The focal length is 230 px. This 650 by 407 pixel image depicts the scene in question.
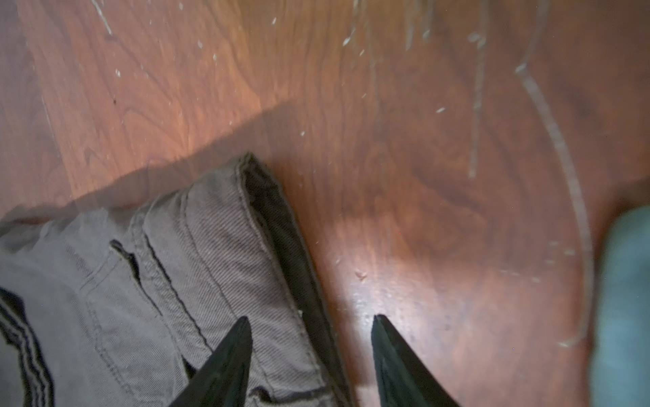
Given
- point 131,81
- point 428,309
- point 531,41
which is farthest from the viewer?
point 131,81

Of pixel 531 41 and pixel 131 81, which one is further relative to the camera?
pixel 131 81

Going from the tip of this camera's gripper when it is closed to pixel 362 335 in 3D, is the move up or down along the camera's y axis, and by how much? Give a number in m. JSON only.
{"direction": "down", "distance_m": 0.020}

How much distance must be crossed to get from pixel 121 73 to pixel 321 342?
21.9 cm

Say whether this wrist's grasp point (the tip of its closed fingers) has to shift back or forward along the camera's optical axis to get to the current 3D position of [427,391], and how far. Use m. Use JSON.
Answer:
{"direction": "back", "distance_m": 0.036}

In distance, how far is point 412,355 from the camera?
2.81 inches

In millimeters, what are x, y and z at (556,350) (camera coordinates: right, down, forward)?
(105, 61, 100)

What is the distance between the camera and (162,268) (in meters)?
0.14

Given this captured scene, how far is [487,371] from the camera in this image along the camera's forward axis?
0.363ft

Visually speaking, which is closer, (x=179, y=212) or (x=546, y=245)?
(x=546, y=245)

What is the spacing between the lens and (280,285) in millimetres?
120

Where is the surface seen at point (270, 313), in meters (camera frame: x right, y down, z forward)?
(-0.024, 0.055, 0.120)

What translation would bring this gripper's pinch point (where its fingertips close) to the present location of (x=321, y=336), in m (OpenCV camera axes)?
(0.002, 0.021, 0.035)

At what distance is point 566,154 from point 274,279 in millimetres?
136

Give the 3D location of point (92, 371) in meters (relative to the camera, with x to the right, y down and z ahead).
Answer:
(-0.208, 0.147, 0.211)

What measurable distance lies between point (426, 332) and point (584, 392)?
0.06m

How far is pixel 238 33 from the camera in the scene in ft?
0.42

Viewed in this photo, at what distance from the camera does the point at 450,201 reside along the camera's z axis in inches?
4.16

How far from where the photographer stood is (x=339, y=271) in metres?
0.13

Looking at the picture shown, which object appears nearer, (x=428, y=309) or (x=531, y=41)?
(x=531, y=41)

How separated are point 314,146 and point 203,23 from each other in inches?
3.85

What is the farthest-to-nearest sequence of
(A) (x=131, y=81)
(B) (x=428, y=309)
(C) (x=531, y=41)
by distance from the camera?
1. (A) (x=131, y=81)
2. (B) (x=428, y=309)
3. (C) (x=531, y=41)

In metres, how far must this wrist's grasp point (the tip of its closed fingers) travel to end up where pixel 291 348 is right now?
0.04

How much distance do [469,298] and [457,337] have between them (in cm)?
2.0

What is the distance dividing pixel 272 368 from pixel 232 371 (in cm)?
6.2

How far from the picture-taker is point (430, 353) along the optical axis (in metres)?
0.12

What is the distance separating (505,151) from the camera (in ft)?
0.32
